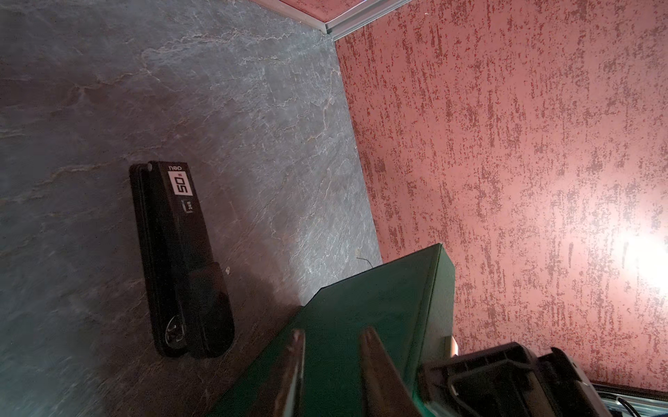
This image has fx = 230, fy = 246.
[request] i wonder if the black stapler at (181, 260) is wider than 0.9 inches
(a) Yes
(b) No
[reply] (a)
